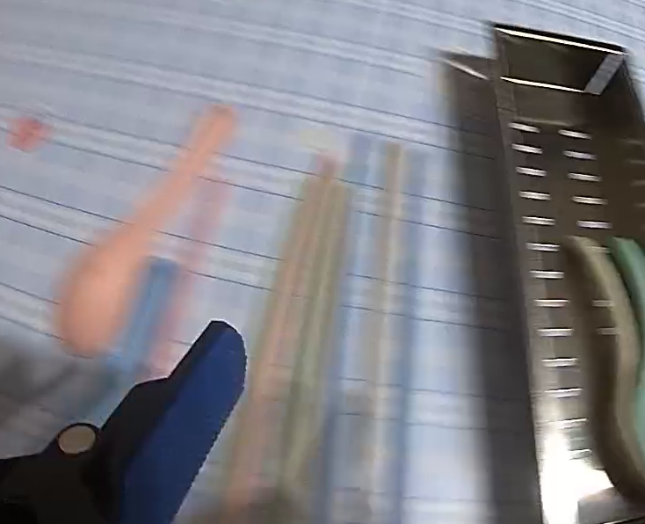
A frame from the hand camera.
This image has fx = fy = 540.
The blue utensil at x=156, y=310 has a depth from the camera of 0.251 meters.
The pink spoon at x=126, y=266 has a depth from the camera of 0.242 meters.
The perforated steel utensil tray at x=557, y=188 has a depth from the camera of 0.288 meters.
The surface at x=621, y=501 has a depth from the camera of 0.220 meters.
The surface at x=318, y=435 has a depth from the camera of 0.233 meters.
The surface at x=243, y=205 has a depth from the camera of 0.275 meters.
